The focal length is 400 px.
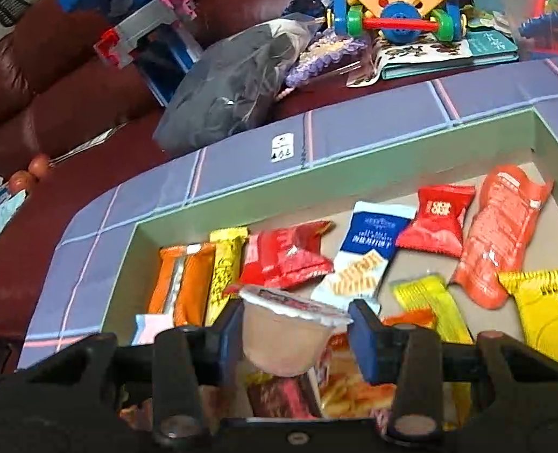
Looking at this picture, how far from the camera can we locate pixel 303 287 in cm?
31.7

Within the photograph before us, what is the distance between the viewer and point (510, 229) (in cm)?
25.3

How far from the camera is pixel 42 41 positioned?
1.012 metres

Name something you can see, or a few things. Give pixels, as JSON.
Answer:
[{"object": "small clear jelly cup", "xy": [289, 334]}]

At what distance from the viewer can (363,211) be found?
330mm

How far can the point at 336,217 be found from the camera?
35.8 centimetres

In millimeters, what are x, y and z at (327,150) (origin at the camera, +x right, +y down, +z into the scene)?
(53, -83, 432)

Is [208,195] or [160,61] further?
[160,61]

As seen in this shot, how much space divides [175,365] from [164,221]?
1.054 feet

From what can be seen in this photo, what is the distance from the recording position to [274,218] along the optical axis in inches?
14.53

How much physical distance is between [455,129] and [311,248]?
14.9cm

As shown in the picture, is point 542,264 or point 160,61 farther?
point 160,61

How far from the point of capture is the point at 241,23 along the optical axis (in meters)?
0.818

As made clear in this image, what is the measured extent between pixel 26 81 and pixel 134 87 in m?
0.552

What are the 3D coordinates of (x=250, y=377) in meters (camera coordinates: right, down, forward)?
(-0.022, 0.111, 0.279)

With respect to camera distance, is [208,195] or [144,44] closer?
[208,195]

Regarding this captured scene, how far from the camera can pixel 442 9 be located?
547 millimetres

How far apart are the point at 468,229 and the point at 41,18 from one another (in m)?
1.317
